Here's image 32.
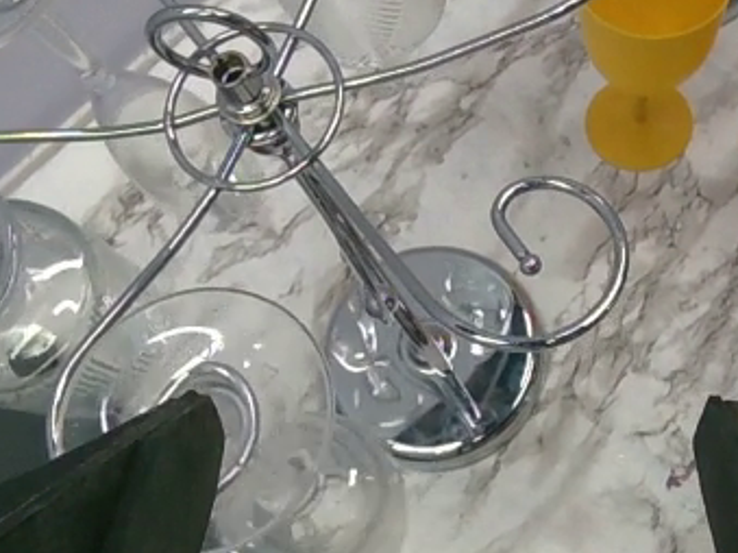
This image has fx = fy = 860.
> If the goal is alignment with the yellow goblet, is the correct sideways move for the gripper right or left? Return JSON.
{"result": "right"}
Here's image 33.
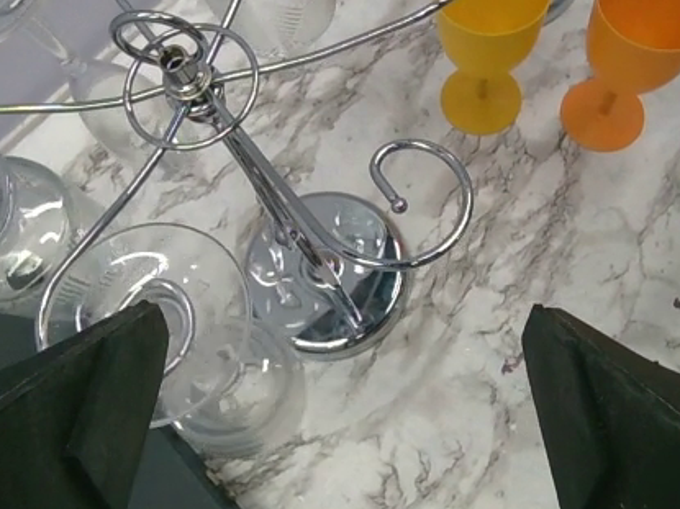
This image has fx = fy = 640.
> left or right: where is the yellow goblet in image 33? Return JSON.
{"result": "right"}
